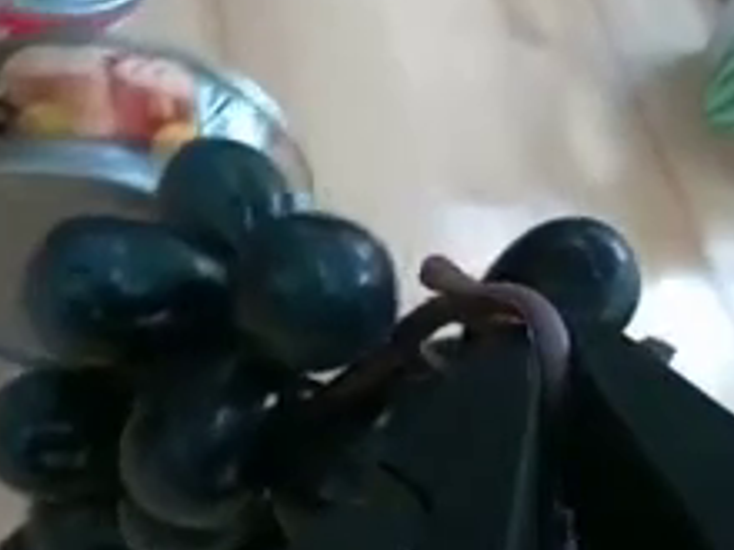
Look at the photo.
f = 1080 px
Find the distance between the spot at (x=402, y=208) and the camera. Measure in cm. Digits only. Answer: 36.5
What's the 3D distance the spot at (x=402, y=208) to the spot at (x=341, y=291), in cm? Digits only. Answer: 25.1
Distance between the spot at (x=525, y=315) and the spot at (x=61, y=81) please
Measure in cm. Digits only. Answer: 13.7
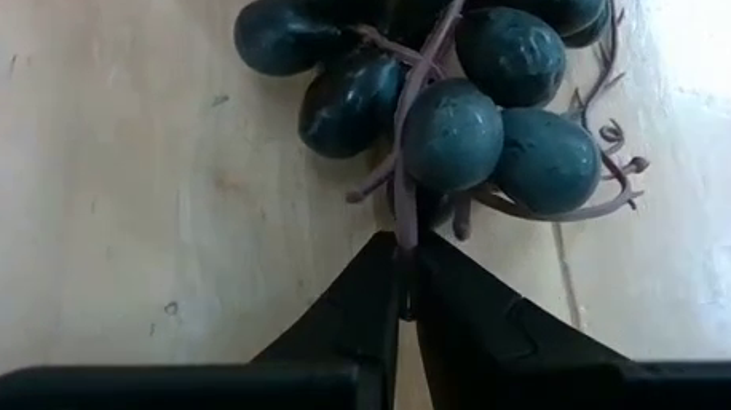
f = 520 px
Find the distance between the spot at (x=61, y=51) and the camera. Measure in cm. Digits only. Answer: 12.1
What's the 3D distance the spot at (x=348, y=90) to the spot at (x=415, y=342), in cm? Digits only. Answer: 5.6
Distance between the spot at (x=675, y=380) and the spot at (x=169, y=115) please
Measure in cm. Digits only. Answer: 11.3
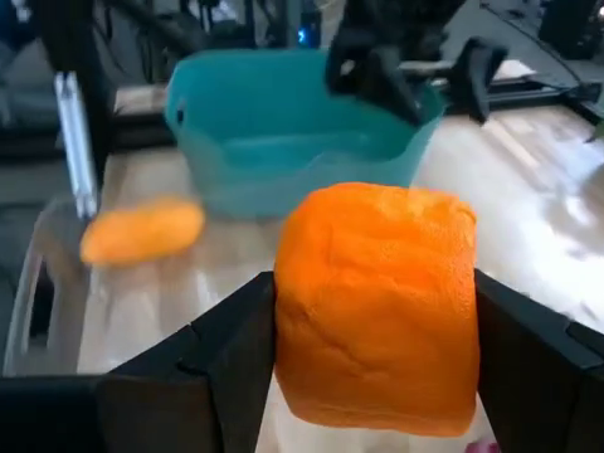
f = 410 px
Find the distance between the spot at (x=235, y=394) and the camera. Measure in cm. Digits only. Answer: 7.2
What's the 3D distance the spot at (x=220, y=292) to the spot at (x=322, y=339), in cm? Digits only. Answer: 30.2
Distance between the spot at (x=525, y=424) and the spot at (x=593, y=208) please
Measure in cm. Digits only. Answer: 51.8
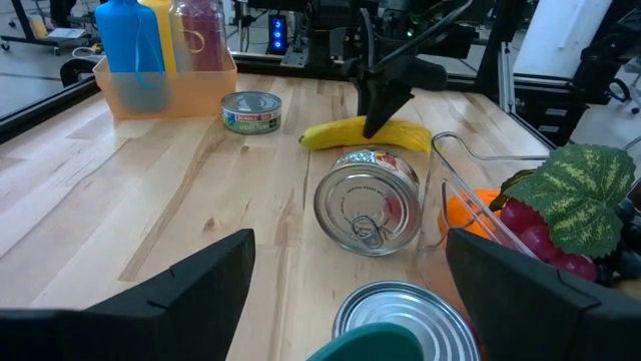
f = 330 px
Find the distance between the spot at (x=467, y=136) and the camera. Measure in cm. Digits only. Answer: 51.9
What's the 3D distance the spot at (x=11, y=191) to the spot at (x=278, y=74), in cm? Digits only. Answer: 49.4
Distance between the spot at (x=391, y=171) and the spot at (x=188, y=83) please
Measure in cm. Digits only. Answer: 35.4
